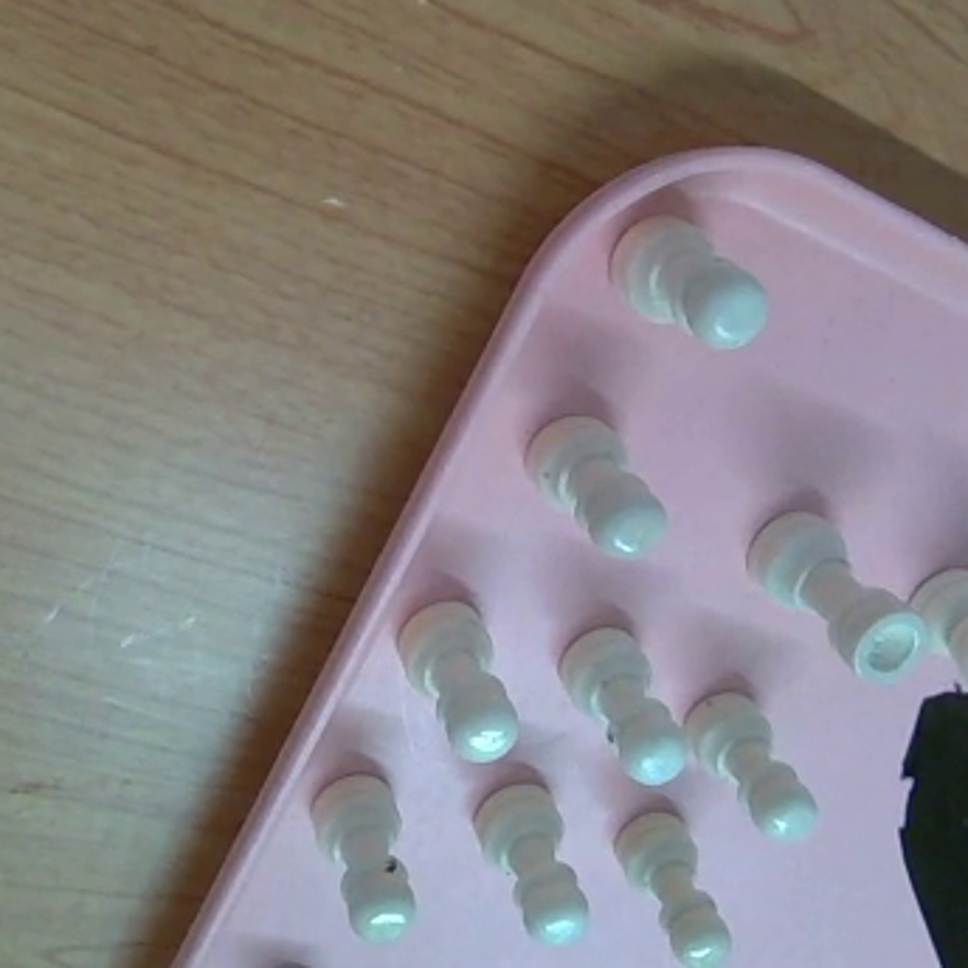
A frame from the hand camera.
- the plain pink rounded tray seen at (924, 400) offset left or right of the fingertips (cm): right: 9.4
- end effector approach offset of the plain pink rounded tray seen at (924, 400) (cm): 10.4
